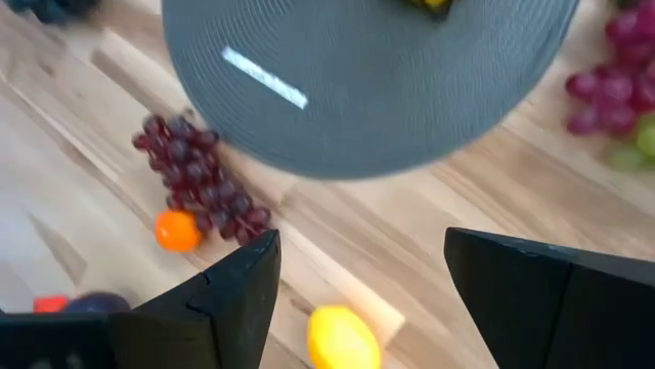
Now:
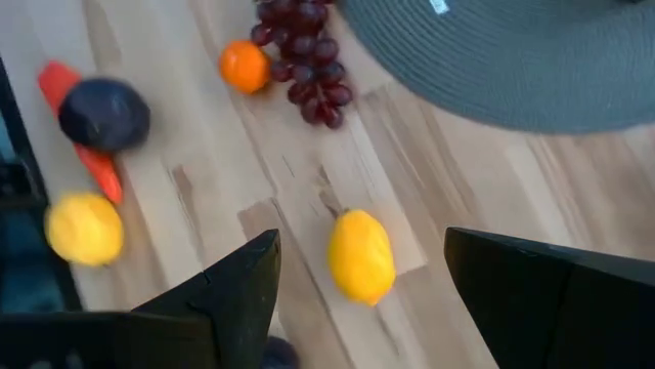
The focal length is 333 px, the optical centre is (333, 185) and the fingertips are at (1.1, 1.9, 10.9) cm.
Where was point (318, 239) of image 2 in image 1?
[299, 338]
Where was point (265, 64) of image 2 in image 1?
[191, 221]
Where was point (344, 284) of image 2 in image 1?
out of view
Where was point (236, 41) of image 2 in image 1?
[161, 215]
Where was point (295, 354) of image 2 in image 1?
out of view
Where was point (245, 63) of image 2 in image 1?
[175, 229]
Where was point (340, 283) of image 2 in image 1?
out of view
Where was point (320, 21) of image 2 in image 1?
[213, 169]
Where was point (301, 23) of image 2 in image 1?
[197, 180]
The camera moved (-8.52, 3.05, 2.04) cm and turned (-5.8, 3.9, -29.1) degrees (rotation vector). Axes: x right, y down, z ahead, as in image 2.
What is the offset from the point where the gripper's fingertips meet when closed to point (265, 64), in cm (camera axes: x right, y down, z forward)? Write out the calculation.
Same point in image 1: (191, 221)
Lens distortion: small
Corrected for the turn = (191, 221) rotated by (5.8, -3.9, 29.1) degrees = (172, 107)
Disparity in x = 172 - 265 = -93 px
Pixels from centre = 172 - 333 = -161 px
Depth = (focal length · move right - pixels from centre · move ahead) / disparity = (333 · (-8.52) - (-161) · 2.04) / (-93) = (-2837.16 - (-328.44)) / (-93) = -2508.72 / (-93) = 27.0 cm
Right of the camera = (x - centre x) · depth / focal length = (265 - 333) · 27.0 / 333 = -5.5 cm
Down from the camera = (y - centre y) · depth / focal length = (64 - 185) · 27.0 / 333 = -9.8 cm
Offset = (right, down, depth) - fingertips = (-5.5, -9.8, 27.0) - (1.1, 1.9, 10.9) = (-6.6, -11.7, 16.1) cm
Between the fingers? no
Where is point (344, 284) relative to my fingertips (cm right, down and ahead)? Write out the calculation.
Same point in image 1: out of view, so can't triangulate
Depth by eye ≈ 22.8 cm
Right of the camera = (x - centre x) · depth / focal length = (344 - 333) · 22.8 / 333 = 0.8 cm
Down from the camera = (y - centre y) · depth / focal length = (284 - 185) · 22.8 / 333 = 6.8 cm
Offset = (right, down, depth) - fingertips = (0.8, 6.8, 22.8) - (1.1, 1.9, 10.9) = (-0.3, 4.9, 11.9) cm
Between the fingers? no
